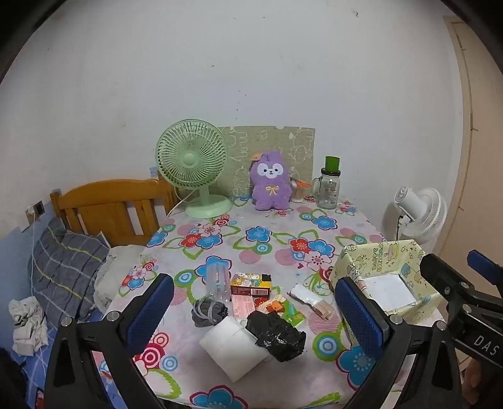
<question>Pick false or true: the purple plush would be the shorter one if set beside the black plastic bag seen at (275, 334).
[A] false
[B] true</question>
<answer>A</answer>
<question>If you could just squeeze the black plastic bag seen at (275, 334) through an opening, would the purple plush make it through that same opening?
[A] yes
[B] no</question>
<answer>B</answer>
